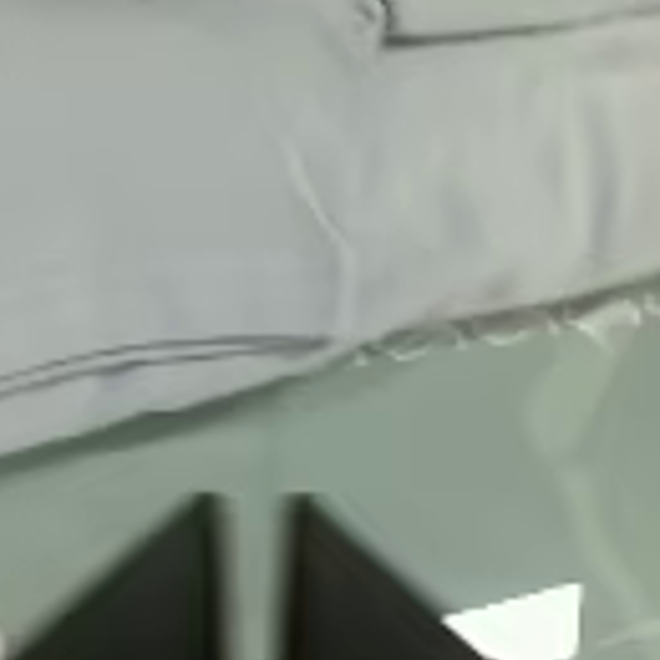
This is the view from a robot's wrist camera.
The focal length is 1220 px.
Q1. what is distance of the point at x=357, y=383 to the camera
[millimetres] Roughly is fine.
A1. 337

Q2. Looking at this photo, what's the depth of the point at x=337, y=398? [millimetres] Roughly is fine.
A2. 334

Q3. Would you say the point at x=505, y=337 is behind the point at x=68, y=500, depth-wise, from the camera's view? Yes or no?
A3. Yes.

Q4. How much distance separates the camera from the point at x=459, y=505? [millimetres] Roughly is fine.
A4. 367

